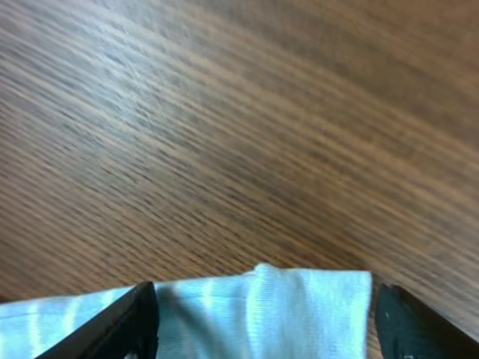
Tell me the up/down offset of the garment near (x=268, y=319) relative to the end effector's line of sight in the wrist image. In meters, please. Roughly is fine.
0.01 meters down
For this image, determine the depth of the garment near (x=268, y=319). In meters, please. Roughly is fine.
0.10 meters
